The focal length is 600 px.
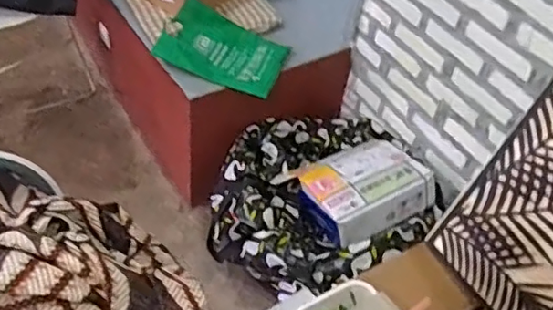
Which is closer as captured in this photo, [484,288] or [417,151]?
[484,288]

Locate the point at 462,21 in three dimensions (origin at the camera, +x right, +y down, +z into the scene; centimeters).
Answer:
(45.5, -32.8, 150.5)

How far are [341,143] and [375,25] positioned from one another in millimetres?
365

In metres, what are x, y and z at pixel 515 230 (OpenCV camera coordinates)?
(0.514, 0.162, 1.319)

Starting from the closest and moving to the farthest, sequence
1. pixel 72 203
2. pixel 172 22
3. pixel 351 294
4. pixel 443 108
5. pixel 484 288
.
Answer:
pixel 72 203
pixel 351 294
pixel 484 288
pixel 443 108
pixel 172 22

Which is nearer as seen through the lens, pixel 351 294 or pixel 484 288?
pixel 351 294

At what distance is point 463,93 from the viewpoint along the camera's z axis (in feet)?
5.132

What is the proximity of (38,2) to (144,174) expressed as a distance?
0.685m

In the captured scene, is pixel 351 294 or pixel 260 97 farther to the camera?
pixel 260 97

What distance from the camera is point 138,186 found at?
6.994 feet

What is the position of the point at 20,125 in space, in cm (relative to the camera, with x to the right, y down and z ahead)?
(-91.1, -10.6, 211.9)

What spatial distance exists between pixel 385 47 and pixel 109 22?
1.074 meters

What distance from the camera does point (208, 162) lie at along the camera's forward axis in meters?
1.859

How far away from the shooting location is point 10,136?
2.104 meters

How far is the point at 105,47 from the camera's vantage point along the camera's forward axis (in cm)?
232.2

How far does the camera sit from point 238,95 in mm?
1781

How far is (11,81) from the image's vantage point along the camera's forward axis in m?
2.431

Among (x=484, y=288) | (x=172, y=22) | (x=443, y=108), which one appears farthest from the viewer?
(x=172, y=22)

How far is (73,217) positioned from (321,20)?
1.434 metres

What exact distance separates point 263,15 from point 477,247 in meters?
1.018

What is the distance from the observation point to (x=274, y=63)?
1.774 metres

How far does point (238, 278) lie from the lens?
1790 mm

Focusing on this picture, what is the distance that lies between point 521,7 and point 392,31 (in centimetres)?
45.5
